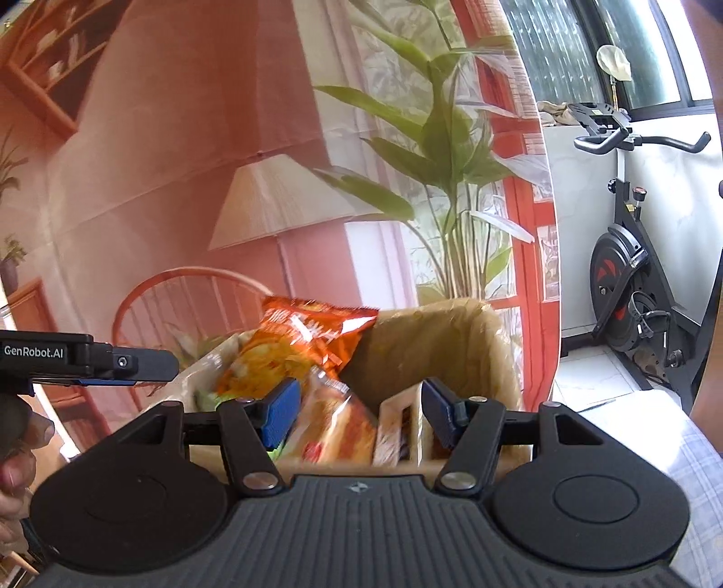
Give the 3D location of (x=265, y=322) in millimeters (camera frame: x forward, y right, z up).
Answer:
(317, -90, -20)

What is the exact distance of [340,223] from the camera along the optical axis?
520mm

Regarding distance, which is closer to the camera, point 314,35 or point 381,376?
point 381,376

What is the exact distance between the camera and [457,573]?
0.04 m

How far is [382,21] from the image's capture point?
417 millimetres

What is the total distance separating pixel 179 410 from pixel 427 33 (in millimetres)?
616

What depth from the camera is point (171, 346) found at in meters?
0.56

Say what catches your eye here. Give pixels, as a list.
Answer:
- whole exercise bike (632,289)
- red pack (334,425)

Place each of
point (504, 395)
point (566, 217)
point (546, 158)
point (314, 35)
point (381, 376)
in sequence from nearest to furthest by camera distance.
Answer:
point (504, 395) → point (381, 376) → point (314, 35) → point (546, 158) → point (566, 217)

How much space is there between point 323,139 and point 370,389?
14.52 inches

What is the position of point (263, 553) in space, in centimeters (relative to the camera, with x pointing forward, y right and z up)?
(3.8, -1.4, -3.7)

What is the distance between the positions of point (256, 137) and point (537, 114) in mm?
491

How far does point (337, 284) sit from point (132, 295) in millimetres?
384

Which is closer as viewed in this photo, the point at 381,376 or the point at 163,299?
the point at 381,376

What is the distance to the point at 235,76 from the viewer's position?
42.8 centimetres

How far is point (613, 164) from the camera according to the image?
1102mm

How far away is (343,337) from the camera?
0.32 m

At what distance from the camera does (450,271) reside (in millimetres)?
551
